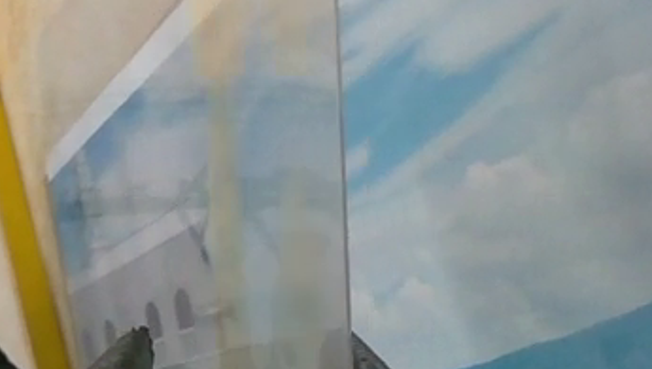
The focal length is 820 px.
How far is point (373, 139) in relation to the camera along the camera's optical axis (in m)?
0.247

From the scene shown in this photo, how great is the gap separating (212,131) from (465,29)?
13.7 cm

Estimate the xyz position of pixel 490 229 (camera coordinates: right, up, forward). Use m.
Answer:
(0.041, -0.012, 0.212)

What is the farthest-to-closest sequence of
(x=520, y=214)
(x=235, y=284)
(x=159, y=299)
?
(x=159, y=299)
(x=235, y=284)
(x=520, y=214)

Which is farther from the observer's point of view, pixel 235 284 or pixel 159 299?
pixel 159 299

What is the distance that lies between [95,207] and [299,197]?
195 millimetres

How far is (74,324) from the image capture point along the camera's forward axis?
0.477 m

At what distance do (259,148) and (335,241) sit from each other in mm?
54

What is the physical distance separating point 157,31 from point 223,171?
82 mm

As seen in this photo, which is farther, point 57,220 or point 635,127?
point 57,220

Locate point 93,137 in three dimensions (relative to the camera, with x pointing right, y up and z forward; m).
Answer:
(-0.125, 0.025, 0.430)

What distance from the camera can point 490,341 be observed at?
0.701ft

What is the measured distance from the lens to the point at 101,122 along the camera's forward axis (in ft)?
1.384

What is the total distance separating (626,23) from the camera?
18.0 centimetres

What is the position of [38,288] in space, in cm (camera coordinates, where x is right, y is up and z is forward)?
(-19.0, -6.9, 52.3)

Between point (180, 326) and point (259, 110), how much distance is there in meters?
0.117

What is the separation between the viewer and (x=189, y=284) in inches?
13.78

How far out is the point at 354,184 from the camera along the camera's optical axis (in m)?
0.256

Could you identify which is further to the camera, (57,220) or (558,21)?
(57,220)

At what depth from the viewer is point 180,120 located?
34.7 centimetres

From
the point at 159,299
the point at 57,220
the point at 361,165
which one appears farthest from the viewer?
the point at 57,220

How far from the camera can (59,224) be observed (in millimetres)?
485

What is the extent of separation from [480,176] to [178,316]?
19.2cm
